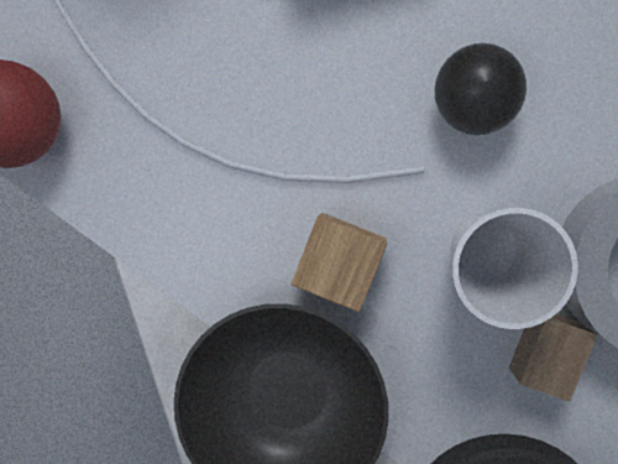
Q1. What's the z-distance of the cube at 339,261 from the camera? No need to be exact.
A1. around 17 in

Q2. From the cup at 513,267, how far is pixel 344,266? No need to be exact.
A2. around 5 in

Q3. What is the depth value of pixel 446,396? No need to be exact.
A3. around 19 in

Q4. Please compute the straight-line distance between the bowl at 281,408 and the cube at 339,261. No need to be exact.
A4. around 5 in

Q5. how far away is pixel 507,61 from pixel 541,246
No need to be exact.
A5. around 4 in

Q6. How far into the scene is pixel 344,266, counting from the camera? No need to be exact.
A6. around 17 in

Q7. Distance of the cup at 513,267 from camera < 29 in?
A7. yep

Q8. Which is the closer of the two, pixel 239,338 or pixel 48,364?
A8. pixel 239,338

